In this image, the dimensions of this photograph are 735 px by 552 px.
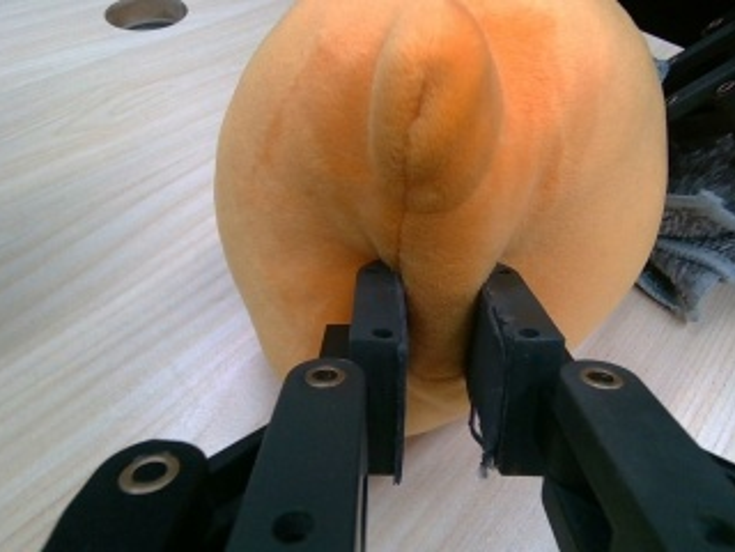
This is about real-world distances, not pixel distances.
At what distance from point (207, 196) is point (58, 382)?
0.308 ft

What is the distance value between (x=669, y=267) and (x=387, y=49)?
0.538 feet

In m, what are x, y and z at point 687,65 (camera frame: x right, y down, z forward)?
(0.125, -0.082, 0.188)

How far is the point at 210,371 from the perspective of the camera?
17.0 centimetres

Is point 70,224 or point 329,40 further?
point 70,224

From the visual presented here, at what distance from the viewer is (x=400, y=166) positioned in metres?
0.08

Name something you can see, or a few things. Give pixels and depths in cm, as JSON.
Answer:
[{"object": "orange plush toy", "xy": [437, 173], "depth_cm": 7.9}]

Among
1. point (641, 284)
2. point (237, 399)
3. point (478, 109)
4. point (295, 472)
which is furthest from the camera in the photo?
point (641, 284)

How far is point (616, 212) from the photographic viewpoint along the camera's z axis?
10.1 centimetres

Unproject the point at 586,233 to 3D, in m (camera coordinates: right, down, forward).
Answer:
(0.045, -0.009, 0.100)

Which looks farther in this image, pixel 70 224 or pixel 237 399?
pixel 70 224

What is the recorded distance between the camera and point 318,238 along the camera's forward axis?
0.10 meters

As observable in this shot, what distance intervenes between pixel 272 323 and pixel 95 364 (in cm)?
8.6

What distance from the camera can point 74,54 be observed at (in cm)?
28.8

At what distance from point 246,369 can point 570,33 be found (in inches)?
5.35

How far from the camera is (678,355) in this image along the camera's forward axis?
0.18m

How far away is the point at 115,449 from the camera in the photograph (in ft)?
0.50

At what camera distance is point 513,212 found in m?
0.09
